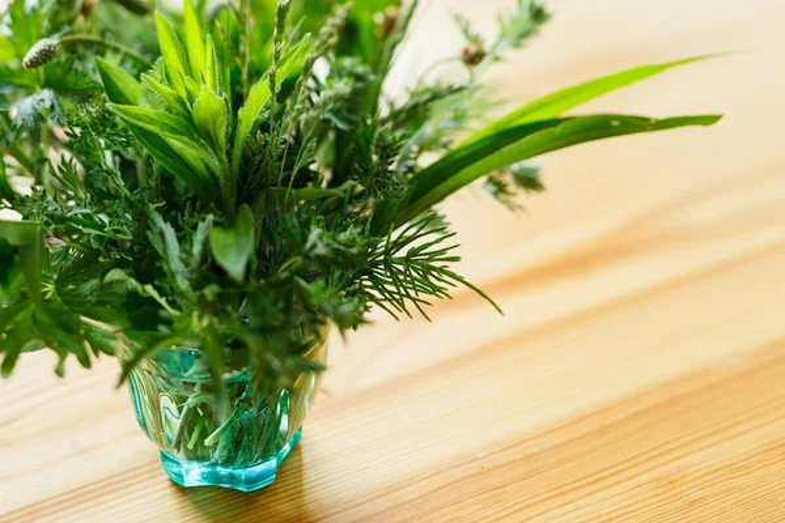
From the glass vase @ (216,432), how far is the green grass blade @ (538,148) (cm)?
approximately 16.1 centimeters

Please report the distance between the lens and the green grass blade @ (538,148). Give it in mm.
approximately 534 millimeters

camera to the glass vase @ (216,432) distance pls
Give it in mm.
approximately 515 millimeters

